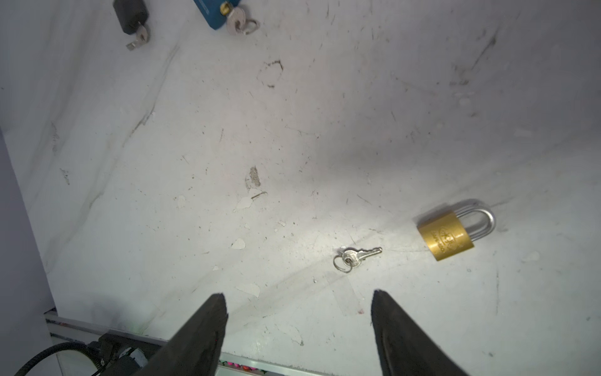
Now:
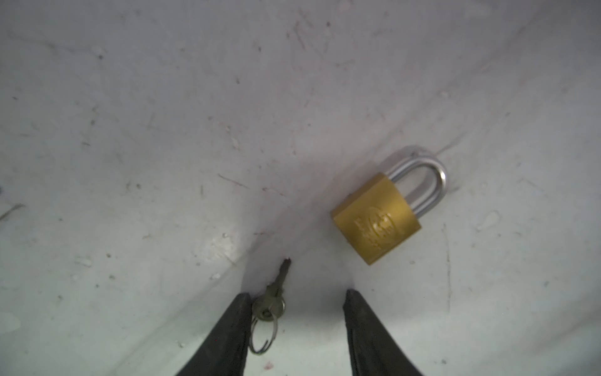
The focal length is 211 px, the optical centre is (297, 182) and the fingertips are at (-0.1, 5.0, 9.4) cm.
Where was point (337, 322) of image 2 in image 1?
[410, 296]
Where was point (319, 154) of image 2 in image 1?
[414, 194]
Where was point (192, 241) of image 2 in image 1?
[335, 225]
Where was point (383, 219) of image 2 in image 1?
[448, 235]
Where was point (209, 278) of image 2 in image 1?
[339, 247]
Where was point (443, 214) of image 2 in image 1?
[494, 244]
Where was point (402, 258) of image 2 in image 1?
[461, 266]
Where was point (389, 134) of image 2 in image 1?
[459, 190]
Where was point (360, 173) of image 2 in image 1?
[438, 208]
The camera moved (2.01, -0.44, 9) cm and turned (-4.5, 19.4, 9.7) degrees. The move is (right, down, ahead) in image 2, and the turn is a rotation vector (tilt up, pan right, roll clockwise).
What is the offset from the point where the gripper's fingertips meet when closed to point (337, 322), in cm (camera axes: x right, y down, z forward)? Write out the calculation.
Match in image 1: (410, 296)
Lens distortion: small
With the camera's turn undone = (410, 296) rotated by (4.5, -19.4, -9.7) degrees = (341, 252)
Shift in y = 252 − 322 = -70 px
Pixels from centre = 252 − 182 = 70 px
Depth = (focal length × move down − pixels from centre × move ahead) ÷ shift = (211 × (-0.44) − 70 × 9) ÷ (-70) = (-92.84 − 630) ÷ (-70) = -722.84 ÷ (-70) = 10.3 cm
Right of the camera ≈ 2.0 cm
Down from the camera ≈ 6.4 cm
From the fingertips = (right, down, depth) − fingertips = (2.0, 6.4, 10.3) − (-0.1, 5.0, 9.4) = (2.1, 1.4, 0.9) cm
If I closed now, would that point be between the fingertips? maybe
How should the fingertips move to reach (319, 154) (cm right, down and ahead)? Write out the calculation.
Match in image 1: (414, 194)
Lens distortion: small
With the camera's turn undone = (414, 194) rotated by (4.5, -19.4, -9.7) degrees = (332, 165)
Shift in x = 332 − 319 = 13 px
Pixels from centre = 332 − 297 = 35 px
Depth = (focal length × move right − pixels from centre × move ahead) ÷ shift = (211 × 2.01 − 35 × 9) ÷ 13 = (424.11 − 315) ÷ 13 = 109.11 ÷ 13 = 8.4 cm
Right of the camera = (x − centre x) × depth ÷ focal length = (319 − 297) × 8.4 ÷ 211 = 0.9 cm
Down from the camera = (y − centre y) × depth ÷ focal length = (154 − 182) × 8.4 ÷ 211 = -1.1 cm
From the fingertips = (right, down, depth) − fingertips = (0.9, -1.1, 8.4) − (-0.1, 5.0, 9.4) = (1.0, -6.1, -1.0) cm
If I closed now, would that point be between the fingertips? no
